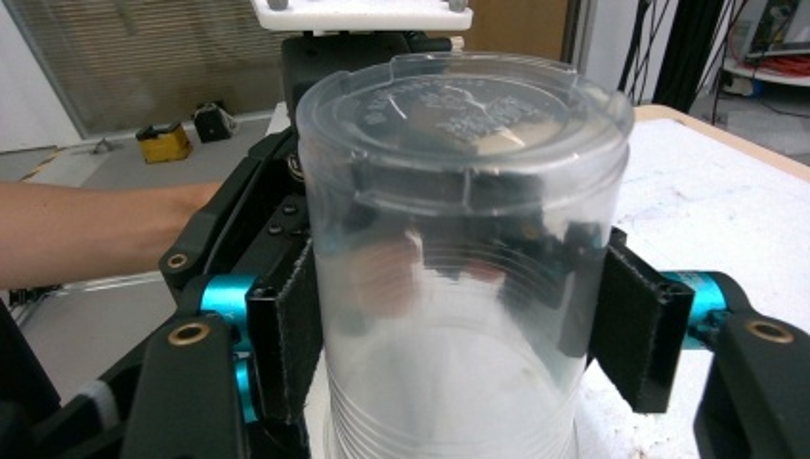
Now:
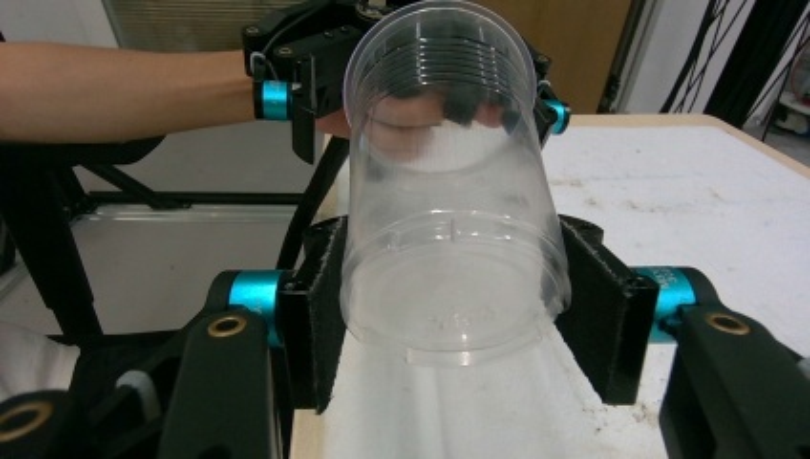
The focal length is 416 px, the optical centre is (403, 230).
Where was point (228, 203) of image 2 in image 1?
hidden
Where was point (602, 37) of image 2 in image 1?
[547, 32]
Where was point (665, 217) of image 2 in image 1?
[633, 226]
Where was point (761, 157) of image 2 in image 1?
[714, 145]
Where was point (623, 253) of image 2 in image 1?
hidden
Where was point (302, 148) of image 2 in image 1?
moved
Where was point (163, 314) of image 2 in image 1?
hidden
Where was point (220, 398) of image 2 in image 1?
on the gripper
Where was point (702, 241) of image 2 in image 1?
[672, 248]
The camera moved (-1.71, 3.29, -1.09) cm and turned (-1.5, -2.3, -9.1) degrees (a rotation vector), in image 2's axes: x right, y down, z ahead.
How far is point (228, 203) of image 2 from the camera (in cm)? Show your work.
In image 1: hidden, so can't triangulate
Depth by eye: about 129.2 cm
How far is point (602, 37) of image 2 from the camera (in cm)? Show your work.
In image 1: (547, 32)
Lens distortion: small
With the camera's turn undone = (547, 32) rotated by (1.5, 2.3, 9.1) degrees = (599, 43)
Shift in y = 43 - 37 = 6 px, too small to triangulate
Depth by eye: about 171.6 cm
